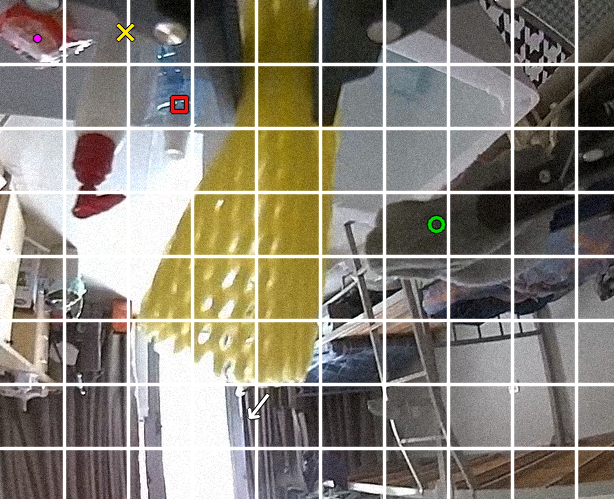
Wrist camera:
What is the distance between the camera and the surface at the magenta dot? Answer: 25.8 cm
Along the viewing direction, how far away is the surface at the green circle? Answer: 16.2 cm
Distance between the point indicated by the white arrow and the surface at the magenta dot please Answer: 334.4 cm
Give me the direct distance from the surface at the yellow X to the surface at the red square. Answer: 6.9 cm
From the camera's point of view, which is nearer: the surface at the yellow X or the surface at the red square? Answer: the surface at the yellow X
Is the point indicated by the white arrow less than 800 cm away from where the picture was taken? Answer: yes
